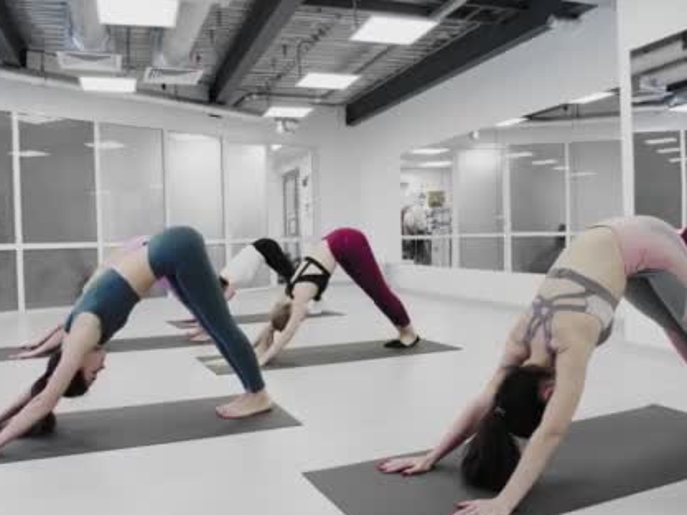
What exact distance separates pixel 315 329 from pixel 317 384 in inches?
94.5

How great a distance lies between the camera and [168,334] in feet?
20.6

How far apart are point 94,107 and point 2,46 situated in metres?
2.08

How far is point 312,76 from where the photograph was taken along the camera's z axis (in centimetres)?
755

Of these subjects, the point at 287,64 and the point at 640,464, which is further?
the point at 287,64

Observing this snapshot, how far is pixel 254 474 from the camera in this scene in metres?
2.54

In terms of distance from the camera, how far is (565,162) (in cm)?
787

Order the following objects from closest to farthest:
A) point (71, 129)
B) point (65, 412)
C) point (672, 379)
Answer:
point (65, 412) < point (672, 379) < point (71, 129)

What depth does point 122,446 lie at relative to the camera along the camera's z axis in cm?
285

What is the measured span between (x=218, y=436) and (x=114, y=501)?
0.80m

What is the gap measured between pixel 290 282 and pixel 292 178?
10.3 m

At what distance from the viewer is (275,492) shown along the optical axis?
92.4 inches

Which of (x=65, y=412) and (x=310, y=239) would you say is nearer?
(x=65, y=412)

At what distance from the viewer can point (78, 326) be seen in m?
2.60

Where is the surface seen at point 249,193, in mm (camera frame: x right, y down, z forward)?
(-1775, -1208, 11078)

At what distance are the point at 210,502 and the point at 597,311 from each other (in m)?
1.61

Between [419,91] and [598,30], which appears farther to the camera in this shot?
[419,91]

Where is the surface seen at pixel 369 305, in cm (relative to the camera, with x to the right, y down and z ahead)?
(37, 69, 867)

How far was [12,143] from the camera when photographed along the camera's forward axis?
8.07 m

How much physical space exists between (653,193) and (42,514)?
5072 millimetres

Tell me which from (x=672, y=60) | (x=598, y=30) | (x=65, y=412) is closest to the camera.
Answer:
(x=65, y=412)

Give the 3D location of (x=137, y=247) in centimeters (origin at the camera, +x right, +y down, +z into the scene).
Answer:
(-109, -5, 308)

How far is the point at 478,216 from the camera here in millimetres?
9474
